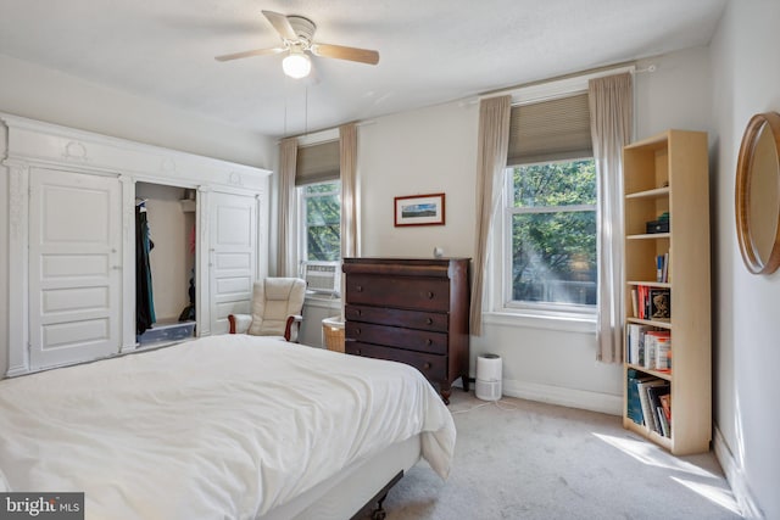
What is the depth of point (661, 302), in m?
2.688
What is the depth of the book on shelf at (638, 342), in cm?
279.1
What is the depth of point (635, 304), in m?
2.838
